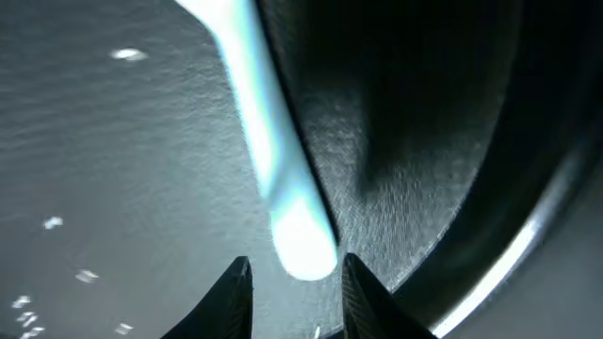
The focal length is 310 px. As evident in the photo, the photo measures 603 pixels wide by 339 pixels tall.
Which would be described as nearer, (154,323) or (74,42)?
(74,42)

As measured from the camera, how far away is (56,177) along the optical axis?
0.113 m

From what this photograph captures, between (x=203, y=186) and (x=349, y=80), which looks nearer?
(x=349, y=80)

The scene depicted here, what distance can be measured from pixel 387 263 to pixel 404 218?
22 mm

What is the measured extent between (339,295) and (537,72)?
106 mm

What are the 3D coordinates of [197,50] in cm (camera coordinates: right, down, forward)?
(-2.8, -3.3, 8.5)

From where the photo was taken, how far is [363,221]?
0.110m

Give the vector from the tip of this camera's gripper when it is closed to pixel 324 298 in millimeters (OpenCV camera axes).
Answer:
(12, 23, 39)

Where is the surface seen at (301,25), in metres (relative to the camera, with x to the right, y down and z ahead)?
(0.001, -0.038, 0.080)

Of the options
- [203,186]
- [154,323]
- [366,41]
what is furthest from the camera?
[154,323]

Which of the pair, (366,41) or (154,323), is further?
(154,323)

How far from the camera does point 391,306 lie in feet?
0.220

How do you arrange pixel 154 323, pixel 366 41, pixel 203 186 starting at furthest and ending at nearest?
pixel 154 323, pixel 203 186, pixel 366 41

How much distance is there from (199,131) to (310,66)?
4.1 cm

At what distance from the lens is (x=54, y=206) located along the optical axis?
12.0cm

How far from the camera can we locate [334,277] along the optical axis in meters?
0.127

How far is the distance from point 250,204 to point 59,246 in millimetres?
91

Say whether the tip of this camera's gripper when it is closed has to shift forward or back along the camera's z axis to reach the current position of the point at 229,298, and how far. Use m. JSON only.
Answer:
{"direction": "back", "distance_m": 0.021}

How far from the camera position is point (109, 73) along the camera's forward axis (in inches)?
3.58

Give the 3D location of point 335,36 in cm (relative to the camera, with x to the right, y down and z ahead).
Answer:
(1.0, -3.5, 8.1)

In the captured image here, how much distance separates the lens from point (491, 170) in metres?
0.097

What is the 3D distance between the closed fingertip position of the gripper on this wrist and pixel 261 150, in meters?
0.043

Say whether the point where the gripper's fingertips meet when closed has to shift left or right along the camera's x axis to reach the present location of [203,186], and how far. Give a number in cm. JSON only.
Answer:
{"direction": "left", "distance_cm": 3.4}

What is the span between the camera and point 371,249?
0.116 meters

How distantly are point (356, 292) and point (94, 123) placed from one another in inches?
3.83

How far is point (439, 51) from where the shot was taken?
0.264ft

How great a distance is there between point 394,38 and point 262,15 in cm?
3.5
